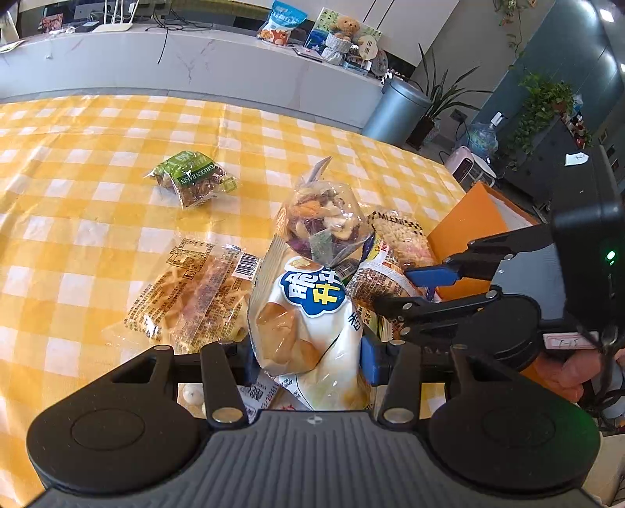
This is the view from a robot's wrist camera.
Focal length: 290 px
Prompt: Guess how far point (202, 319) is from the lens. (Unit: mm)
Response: 161

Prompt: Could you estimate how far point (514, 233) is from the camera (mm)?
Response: 186

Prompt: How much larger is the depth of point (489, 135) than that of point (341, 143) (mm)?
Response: 1376

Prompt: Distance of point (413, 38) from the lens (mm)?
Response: 1349

